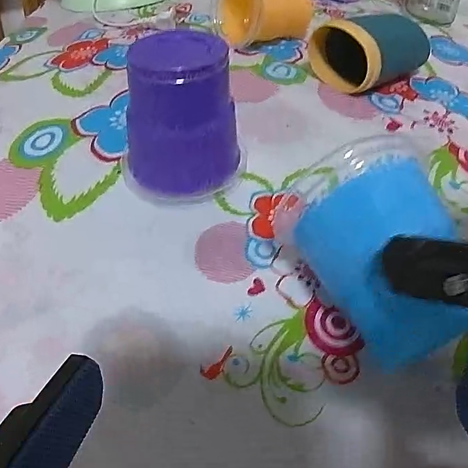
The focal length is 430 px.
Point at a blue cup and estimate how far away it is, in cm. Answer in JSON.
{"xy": [370, 253], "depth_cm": 15.2}
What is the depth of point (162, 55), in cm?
19.2
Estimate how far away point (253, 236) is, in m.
0.222
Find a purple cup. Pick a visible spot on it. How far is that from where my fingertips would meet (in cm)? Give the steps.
Where the fingertips would meet: at (274, 347), depth ≈ 13.1 cm
Purple cup: at (180, 124), depth ≈ 20.4 cm
Ahead = object depth - fingertip depth = 20.4 - 13.1 = 7.3 cm
Right of the fingertips ≈ -4.7 cm
Down from the fingertips ≈ -9.0 cm
Distance = sqrt(ahead^2 + right^2 + down^2) = sqrt(7.3^2 + (-4.7)^2 + (-9.0)^2) = 12.5 cm
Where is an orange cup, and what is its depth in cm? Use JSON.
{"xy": [262, 7], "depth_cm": 33.9}
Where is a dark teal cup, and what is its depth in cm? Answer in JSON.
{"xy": [370, 53], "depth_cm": 29.7}
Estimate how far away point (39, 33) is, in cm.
40.2
